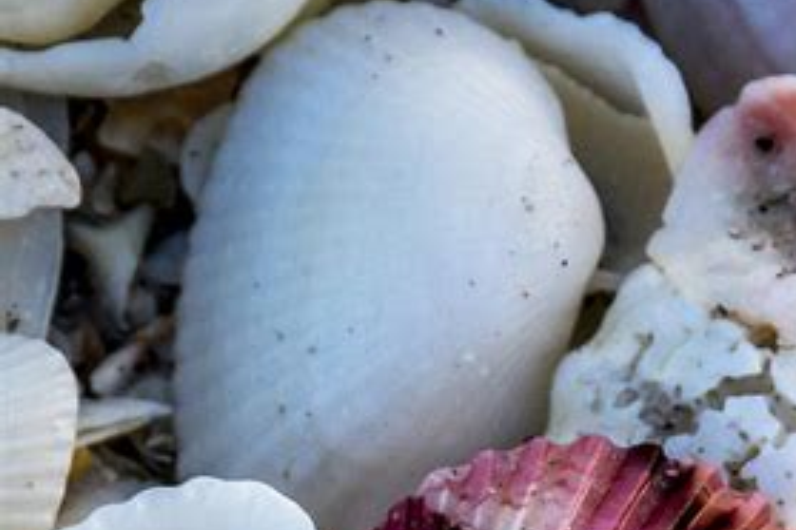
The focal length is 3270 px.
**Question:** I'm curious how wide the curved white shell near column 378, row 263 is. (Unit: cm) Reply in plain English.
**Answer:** Approximately 2.8 cm.

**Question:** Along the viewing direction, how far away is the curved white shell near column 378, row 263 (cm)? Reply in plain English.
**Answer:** Somewhere near 17.8 cm.

